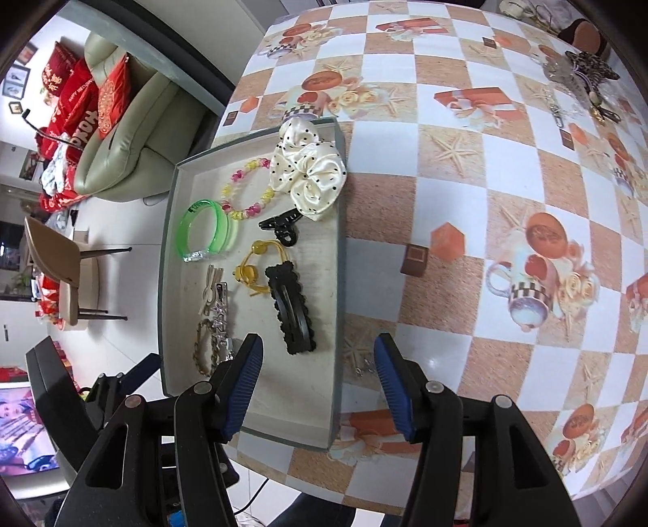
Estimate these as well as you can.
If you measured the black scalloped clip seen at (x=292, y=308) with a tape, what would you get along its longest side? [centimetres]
approximately 8.0 cm
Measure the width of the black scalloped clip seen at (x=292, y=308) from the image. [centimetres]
approximately 2.6 cm
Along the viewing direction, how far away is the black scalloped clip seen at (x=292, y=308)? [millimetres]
approximately 214 mm
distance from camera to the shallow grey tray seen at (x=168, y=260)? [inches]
approximately 10.2 in
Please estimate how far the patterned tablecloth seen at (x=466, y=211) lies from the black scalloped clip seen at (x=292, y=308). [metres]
approximately 0.173 m
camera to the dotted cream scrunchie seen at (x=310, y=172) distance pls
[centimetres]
approximately 17.7 cm
